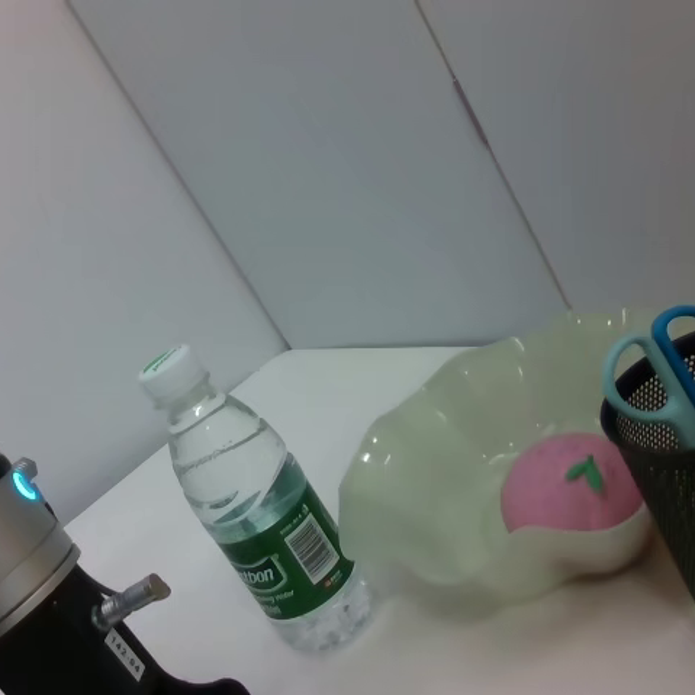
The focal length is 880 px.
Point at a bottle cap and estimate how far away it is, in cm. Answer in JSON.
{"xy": [174, 370], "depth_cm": 43.3}
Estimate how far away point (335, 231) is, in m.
0.766
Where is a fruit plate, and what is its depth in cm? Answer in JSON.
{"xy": [431, 463], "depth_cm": 52.6}
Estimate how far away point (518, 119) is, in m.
0.548
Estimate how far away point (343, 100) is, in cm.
65.5
